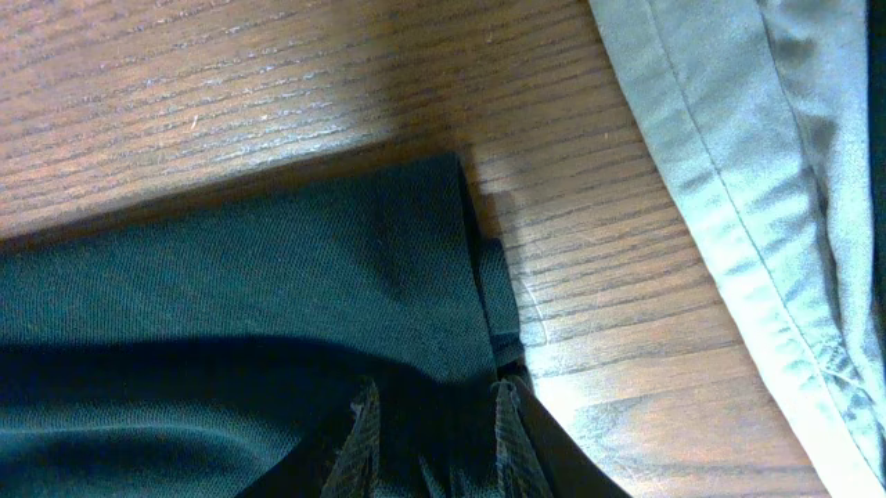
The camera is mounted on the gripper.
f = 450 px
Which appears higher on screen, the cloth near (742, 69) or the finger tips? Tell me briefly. In the image, the cloth near (742, 69) appears higher than the finger tips.
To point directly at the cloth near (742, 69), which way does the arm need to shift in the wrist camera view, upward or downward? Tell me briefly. The answer is up.
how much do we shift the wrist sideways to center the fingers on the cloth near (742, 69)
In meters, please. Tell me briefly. 0.074 m to the right, more or less.
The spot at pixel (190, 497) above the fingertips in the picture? No.
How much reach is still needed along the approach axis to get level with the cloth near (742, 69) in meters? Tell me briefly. Looks like 0.045 m.
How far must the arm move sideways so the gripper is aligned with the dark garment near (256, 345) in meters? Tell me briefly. Something like 0.056 m to the left.
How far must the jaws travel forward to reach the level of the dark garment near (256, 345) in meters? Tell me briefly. Roughly 0.040 m.
